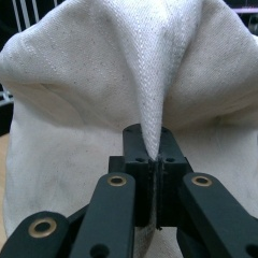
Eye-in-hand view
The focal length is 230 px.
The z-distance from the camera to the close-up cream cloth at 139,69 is 0.092 meters.
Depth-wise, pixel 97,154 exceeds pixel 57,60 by 0.023 meters.
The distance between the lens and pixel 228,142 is 0.167 meters.
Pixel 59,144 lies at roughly 0.160 meters from the camera.
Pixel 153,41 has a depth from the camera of 0.091 meters.
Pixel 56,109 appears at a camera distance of 0.155 meters.
